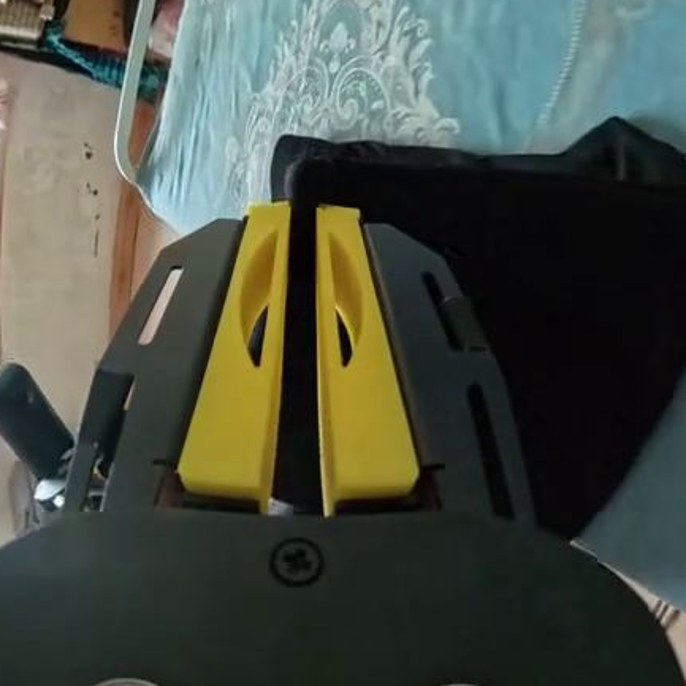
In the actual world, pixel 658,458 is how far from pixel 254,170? Approx. 63 cm
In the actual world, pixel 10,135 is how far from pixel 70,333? Approx. 174 cm
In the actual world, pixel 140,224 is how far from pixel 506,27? Approx. 346 cm
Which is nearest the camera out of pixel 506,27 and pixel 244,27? Pixel 506,27
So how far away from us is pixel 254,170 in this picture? Approx. 65 cm
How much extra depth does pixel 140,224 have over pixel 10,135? Approx. 83 cm
